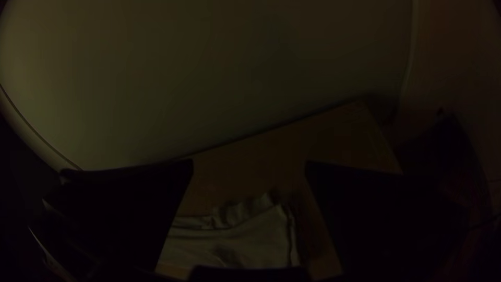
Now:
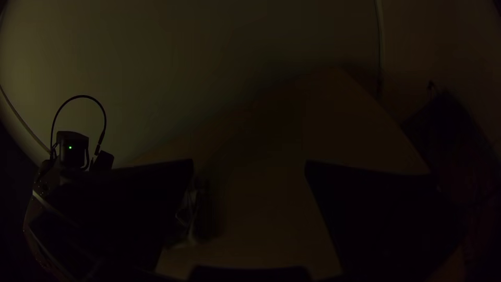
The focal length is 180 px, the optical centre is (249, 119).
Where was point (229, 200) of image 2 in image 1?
[252, 232]
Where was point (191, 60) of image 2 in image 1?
[216, 86]
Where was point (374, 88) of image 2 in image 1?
[389, 115]
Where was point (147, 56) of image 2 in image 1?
[166, 77]
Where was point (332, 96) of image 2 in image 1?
[355, 141]
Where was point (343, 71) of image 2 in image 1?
[368, 111]
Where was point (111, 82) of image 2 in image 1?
[122, 98]
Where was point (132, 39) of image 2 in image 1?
[148, 58]
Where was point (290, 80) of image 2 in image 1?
[314, 110]
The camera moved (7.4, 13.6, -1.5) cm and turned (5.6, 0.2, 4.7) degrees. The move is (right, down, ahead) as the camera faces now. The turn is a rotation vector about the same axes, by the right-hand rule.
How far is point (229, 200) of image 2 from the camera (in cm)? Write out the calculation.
Same point in image 1: (252, 232)
Lens distortion: too large to triangulate
Depth by eye: about 36.9 cm
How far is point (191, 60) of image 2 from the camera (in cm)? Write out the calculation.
Same point in image 1: (216, 86)
Lens distortion: too large to triangulate
Depth by eye: about 47.9 cm
